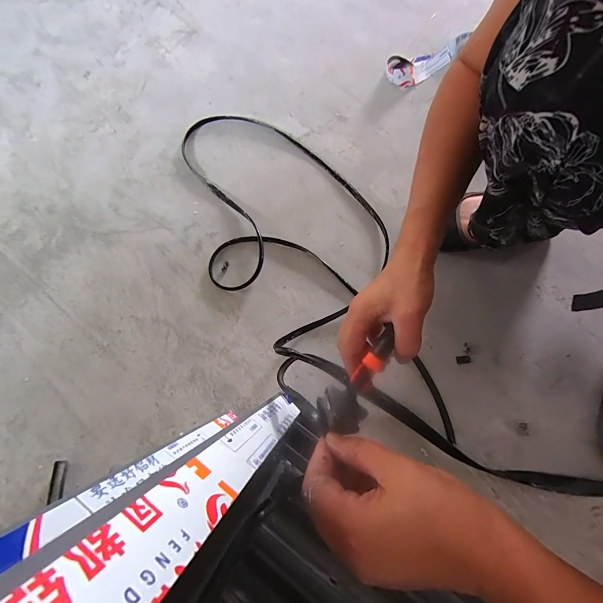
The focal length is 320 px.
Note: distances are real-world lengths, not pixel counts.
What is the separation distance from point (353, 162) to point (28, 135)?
62.8 centimetres

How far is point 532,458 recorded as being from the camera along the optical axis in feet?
1.43

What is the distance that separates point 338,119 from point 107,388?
0.60 metres

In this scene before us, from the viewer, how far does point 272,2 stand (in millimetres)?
673

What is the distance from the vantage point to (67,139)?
2.079 ft

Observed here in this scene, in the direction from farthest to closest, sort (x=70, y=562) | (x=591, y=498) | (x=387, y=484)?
(x=591, y=498) → (x=387, y=484) → (x=70, y=562)

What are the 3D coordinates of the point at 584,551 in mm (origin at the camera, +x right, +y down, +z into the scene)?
(372, 328, 412)

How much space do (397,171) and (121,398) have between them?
582 mm

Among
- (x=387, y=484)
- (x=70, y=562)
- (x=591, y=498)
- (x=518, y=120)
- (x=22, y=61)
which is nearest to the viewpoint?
(x=70, y=562)

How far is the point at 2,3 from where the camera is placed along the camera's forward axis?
77.4 cm

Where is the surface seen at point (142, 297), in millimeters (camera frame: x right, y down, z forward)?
(-255, -8, 539)

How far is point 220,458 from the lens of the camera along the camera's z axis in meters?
0.21

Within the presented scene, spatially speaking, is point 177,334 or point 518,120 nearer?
point 518,120

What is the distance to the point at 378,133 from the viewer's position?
0.59m

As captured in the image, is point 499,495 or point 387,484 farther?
point 499,495

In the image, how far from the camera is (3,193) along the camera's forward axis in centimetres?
61.2

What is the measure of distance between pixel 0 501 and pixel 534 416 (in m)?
0.75

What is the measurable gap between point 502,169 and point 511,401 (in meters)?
0.39

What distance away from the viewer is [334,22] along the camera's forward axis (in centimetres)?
64.5

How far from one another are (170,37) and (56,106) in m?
0.27

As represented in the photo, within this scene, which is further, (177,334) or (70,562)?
(177,334)

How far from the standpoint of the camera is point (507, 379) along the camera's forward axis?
470 mm

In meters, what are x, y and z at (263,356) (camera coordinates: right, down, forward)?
(-0.057, 0.082, 0.496)
